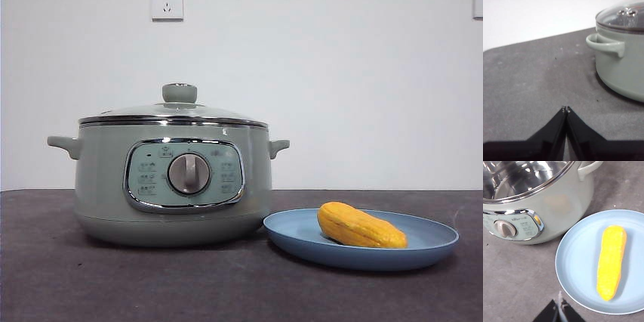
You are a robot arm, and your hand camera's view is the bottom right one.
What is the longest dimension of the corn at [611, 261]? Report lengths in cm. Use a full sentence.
The maximum extent of the corn at [611, 261] is roughly 13.1 cm.

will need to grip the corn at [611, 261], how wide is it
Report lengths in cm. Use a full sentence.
A gripper closing on the corn at [611, 261] needs an opening of about 3.6 cm.

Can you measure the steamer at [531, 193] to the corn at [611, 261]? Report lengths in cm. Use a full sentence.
The distance from the steamer at [531, 193] to the corn at [611, 261] is 16.3 cm.

